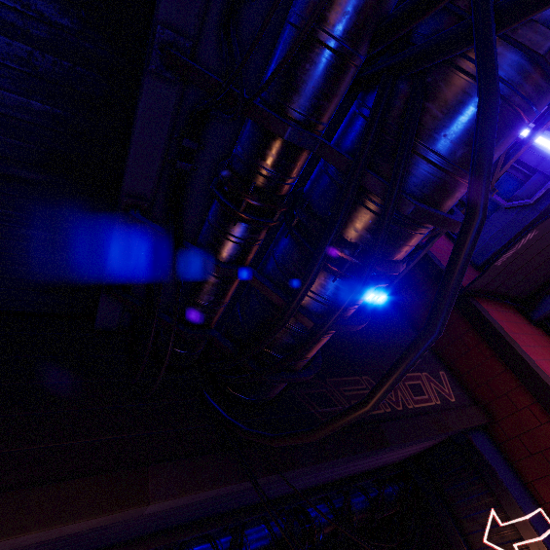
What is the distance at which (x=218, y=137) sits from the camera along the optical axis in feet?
13.4

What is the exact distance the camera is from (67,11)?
10.2 feet

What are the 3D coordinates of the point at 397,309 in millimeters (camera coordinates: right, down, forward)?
(4907, 1372, 12474)

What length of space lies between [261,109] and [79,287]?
451cm

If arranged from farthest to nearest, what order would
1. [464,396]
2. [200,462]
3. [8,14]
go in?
[464,396], [200,462], [8,14]

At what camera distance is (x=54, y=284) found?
17.4ft

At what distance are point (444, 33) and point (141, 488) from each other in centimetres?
607

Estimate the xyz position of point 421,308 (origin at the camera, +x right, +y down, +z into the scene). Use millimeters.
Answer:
(5494, 1245, 11658)

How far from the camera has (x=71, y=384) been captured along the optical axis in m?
4.97

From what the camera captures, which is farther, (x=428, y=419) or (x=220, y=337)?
(x=428, y=419)

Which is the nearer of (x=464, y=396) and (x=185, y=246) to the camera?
(x=185, y=246)

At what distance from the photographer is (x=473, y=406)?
30.4 feet

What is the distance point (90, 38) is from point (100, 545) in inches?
298

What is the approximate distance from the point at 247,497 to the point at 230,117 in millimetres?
6975

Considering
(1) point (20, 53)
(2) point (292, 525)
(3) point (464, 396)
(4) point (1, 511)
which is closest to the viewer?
(1) point (20, 53)

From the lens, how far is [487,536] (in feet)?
27.6

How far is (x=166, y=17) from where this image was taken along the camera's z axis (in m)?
3.06

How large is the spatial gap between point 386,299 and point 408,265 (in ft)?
8.15

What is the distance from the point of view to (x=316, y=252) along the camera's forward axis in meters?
3.59

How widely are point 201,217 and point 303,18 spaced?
284cm

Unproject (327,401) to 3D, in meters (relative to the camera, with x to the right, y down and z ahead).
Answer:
(1.19, 2.88, 7.05)

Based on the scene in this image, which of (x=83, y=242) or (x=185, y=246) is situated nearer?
(x=185, y=246)

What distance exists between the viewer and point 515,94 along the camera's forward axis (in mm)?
2804
